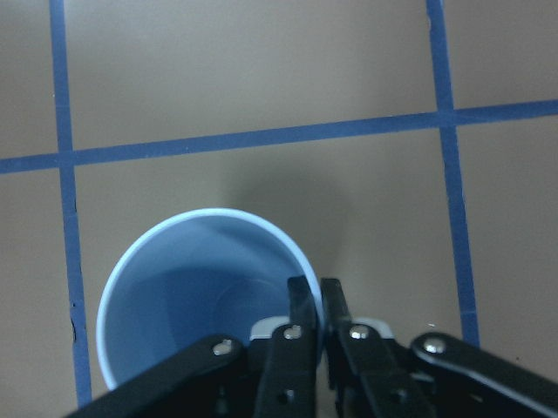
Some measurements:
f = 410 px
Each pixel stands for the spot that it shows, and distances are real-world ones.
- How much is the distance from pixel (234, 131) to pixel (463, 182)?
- Pixel (463, 182) lies at a distance from pixel (234, 131) of about 144 mm.
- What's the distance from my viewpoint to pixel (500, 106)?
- From where the picture was taken, pixel (500, 106) is about 246 mm away.
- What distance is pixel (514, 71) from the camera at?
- The camera sees pixel (514, 71) at a depth of 246 mm.
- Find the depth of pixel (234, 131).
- Pixel (234, 131) has a depth from the camera of 257 mm.
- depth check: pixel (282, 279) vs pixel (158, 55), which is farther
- Given pixel (282, 279) and pixel (158, 55), the farther one from the lens is pixel (158, 55).
